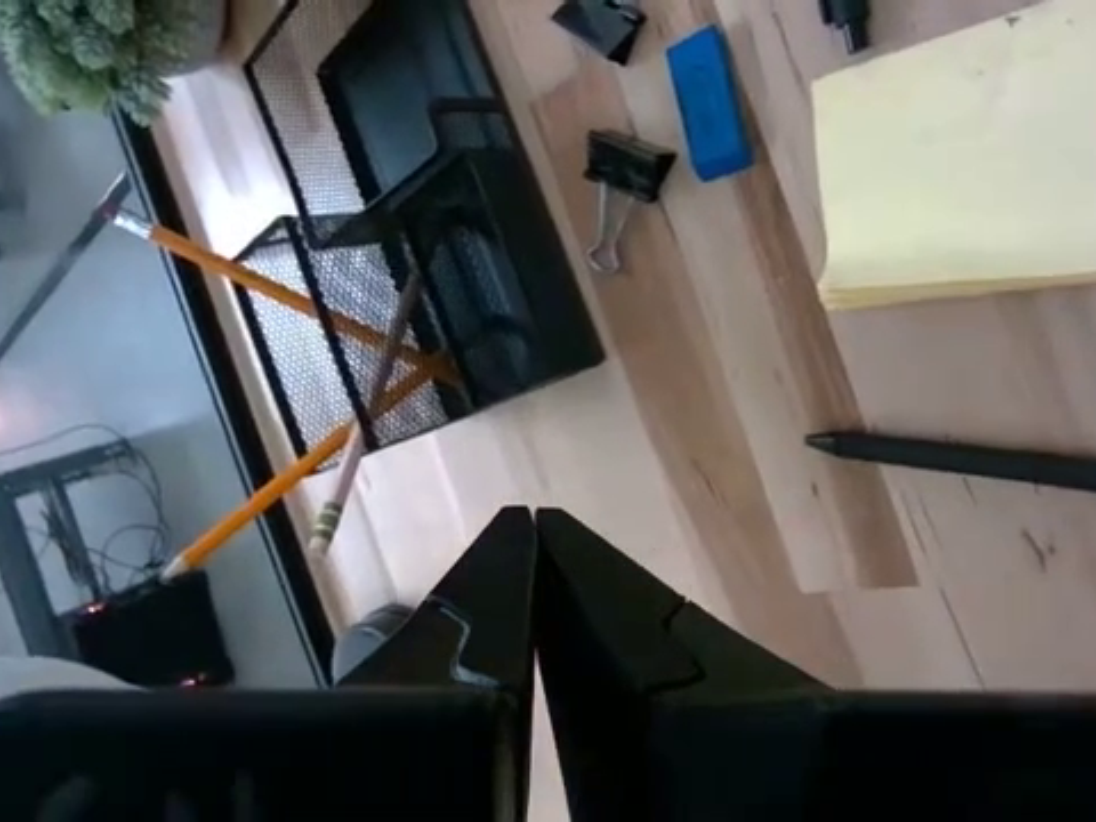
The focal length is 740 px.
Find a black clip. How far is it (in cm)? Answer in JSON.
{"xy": [633, 163], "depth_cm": 28.5}
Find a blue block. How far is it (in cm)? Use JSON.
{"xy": [718, 147], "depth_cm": 26.4}
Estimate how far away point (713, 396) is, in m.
0.30
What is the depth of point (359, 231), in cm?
32.3
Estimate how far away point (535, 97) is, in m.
0.32
